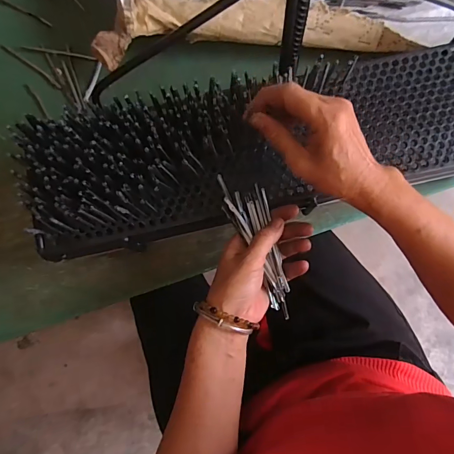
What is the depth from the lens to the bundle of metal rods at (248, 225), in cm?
36.9
